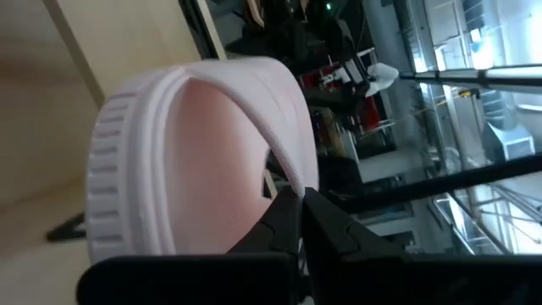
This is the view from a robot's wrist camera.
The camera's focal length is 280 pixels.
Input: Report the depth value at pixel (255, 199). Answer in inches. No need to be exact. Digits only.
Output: 6
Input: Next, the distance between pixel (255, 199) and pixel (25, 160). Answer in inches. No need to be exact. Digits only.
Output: 11
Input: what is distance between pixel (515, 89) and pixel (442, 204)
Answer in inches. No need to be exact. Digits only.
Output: 125
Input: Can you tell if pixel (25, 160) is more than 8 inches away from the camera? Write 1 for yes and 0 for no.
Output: 1
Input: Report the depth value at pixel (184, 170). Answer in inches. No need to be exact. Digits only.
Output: 5
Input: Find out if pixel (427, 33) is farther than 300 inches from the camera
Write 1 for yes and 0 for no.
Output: 0
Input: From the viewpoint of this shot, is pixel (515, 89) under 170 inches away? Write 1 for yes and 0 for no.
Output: 1
